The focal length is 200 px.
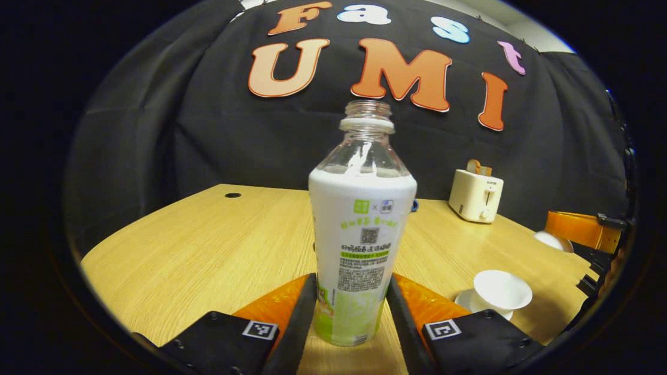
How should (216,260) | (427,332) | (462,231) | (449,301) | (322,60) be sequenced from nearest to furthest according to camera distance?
(427,332) < (449,301) < (216,260) < (462,231) < (322,60)

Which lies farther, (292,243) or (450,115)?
(450,115)

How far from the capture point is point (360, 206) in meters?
0.083

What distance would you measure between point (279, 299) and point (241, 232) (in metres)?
0.282

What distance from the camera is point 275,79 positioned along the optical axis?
0.572m

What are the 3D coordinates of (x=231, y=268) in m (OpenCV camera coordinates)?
(-0.149, 0.128, 0.221)

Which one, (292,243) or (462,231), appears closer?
(292,243)

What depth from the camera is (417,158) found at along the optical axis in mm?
631

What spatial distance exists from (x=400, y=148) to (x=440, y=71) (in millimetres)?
403

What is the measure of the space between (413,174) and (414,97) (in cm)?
32.0

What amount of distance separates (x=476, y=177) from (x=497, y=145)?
0.332 meters

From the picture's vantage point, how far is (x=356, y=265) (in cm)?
9.2

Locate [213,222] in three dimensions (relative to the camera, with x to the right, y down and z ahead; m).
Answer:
(-0.269, 0.084, 0.357)

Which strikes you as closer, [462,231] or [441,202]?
[462,231]

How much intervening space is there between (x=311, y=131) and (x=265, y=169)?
22.9cm

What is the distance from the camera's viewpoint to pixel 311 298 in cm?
10.8

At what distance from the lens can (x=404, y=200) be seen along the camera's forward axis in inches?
3.39

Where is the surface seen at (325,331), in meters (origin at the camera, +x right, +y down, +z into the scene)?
(-0.011, 0.134, 0.114)

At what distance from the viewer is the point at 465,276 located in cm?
21.4

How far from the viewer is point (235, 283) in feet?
0.630

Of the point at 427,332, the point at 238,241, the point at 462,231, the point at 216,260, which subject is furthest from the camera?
the point at 462,231

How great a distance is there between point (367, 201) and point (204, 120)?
80.6 cm

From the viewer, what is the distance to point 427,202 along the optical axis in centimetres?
67.1
